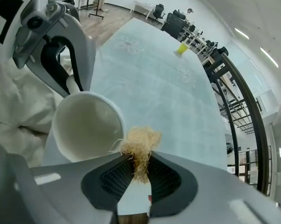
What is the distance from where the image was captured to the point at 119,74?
259mm

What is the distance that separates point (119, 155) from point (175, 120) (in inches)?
9.35

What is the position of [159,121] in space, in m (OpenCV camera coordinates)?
(0.057, 0.029, 0.253)

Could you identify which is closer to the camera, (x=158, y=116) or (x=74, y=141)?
(x=74, y=141)

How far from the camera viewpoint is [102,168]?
0.06 metres

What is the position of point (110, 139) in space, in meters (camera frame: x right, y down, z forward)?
(-0.040, 0.037, 0.109)

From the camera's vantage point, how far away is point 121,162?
0.08 metres

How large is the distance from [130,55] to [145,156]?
36.3cm

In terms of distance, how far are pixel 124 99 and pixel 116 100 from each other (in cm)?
2.4

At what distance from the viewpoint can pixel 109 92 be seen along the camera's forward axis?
0.739 feet

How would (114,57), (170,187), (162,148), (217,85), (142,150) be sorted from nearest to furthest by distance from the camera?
(170,187) < (142,150) < (162,148) < (114,57) < (217,85)

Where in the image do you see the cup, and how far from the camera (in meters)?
(87, 126), 0.112 meters

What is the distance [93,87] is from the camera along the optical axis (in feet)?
0.69

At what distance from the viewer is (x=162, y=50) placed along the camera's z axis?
0.45 metres

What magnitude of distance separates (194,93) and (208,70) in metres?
0.80

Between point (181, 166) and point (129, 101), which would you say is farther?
point (129, 101)

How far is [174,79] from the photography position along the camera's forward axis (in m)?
0.37

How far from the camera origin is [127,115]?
0.22m
